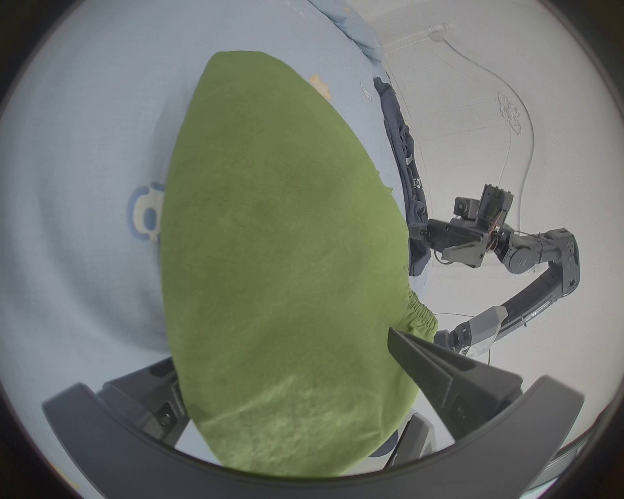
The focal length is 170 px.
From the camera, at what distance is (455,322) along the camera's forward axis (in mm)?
583

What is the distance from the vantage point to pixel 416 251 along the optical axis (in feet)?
1.197

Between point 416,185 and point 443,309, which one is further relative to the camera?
point 443,309

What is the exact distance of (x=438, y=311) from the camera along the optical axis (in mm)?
663

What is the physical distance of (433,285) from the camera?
0.691 metres

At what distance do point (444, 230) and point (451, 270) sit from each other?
63.0 cm

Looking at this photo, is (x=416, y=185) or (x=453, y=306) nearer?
(x=416, y=185)

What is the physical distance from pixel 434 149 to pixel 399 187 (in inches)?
21.79

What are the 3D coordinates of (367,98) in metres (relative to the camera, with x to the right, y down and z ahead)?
(0.123, -0.329, 0.278)

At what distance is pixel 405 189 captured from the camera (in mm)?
378

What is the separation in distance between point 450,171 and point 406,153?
0.349 meters

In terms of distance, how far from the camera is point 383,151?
0.297 metres

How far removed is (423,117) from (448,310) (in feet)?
3.115

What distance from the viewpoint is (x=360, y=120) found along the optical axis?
223 mm

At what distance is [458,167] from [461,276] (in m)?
0.494

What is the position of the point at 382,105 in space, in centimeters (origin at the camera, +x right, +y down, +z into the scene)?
(19.8, -40.1, 35.6)

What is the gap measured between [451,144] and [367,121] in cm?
67.0

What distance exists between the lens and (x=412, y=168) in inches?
17.65

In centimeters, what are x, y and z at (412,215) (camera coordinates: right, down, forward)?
(24.7, -8.5, 37.0)

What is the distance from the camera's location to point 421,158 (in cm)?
66.2
